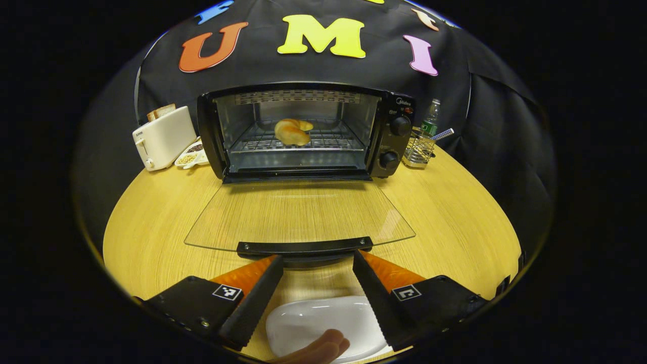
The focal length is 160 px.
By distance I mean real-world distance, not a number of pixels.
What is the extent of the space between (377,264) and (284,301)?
0.113 meters

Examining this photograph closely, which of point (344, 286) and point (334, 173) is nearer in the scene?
point (344, 286)

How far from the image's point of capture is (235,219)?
216 mm

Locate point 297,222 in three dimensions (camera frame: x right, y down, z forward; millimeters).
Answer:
(-34, 60, 223)

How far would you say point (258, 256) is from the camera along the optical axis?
0.500 ft

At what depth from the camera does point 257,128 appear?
14.72 inches

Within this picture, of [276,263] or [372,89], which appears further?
[372,89]

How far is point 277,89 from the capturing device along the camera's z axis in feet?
0.560

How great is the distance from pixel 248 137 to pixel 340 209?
10.40 inches

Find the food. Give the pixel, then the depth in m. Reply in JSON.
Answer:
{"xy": [292, 132], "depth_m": 0.247}

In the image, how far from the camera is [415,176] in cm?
33.1

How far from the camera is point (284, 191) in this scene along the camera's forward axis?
0.274m

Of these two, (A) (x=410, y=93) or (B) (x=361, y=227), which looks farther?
(A) (x=410, y=93)

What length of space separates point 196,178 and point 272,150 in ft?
0.684

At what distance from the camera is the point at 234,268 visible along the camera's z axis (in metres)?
0.153

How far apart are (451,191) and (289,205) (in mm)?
362

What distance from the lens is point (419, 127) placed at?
2.043ft

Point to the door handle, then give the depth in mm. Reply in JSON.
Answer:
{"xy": [305, 247], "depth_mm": 158}

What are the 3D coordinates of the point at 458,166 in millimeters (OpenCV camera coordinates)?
(463, -74, 394)
